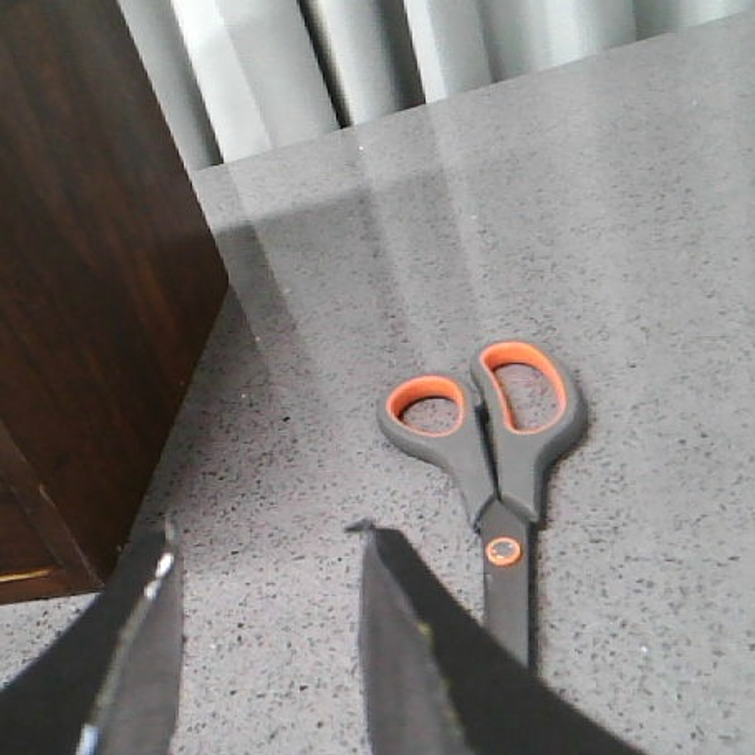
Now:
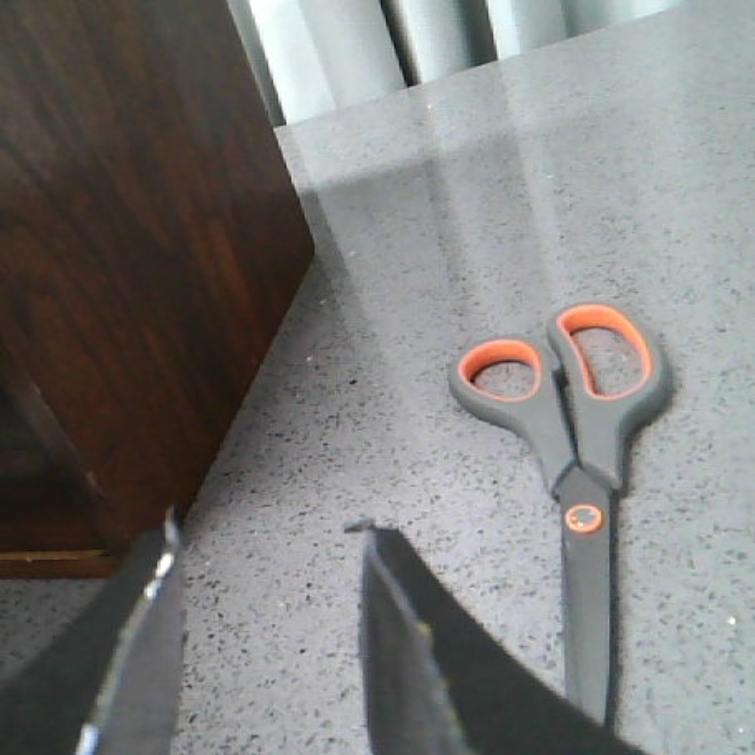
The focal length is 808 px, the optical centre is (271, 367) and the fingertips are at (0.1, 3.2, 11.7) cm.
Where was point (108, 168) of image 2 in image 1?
[43, 198]
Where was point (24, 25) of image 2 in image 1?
out of view
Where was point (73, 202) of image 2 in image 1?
[14, 228]
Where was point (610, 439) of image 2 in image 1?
[529, 472]
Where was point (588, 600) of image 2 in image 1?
[507, 631]
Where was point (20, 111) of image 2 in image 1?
out of view
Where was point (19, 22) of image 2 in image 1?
out of view
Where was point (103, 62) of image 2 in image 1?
[34, 99]
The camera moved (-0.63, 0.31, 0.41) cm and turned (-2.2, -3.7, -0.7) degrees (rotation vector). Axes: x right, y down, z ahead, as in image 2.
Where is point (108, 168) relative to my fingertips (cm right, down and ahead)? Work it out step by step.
Same point in image 1: (43, 198)
Lens distortion: small
With the camera's turn undone = (43, 198) rotated by (2.2, 3.7, 0.7) degrees = (99, 166)
Disparity in x = 99 − 108 = -9 px, too small to triangulate
Estimated depth ≈ 31.2 cm
Right of the camera = (x − centre x) × depth / focal length = (108 − 271) × 31.2 / 808 = -6.3 cm
Down from the camera = (y − centre y) × depth / focal length = (168 − 367) × 31.2 / 808 = -7.7 cm
Offset = (right, down, depth) − fingertips = (-6.3, -7.7, 31.2) − (0.1, 3.2, 11.7) = (-6.4, -10.9, 19.5) cm
Between the fingers? no
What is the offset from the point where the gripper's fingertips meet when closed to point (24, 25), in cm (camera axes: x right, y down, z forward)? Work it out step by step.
Same point in image 1: out of view, so can't triangulate
Estimated depth ≈ 28.0 cm
Right of the camera ≈ -8.5 cm
Down from the camera ≈ -11.7 cm
Offset = (right, down, depth) − fingertips = (-8.5, -11.7, 28.0) − (0.1, 3.2, 11.7) = (-8.6, -14.9, 16.3) cm
Between the fingers? no
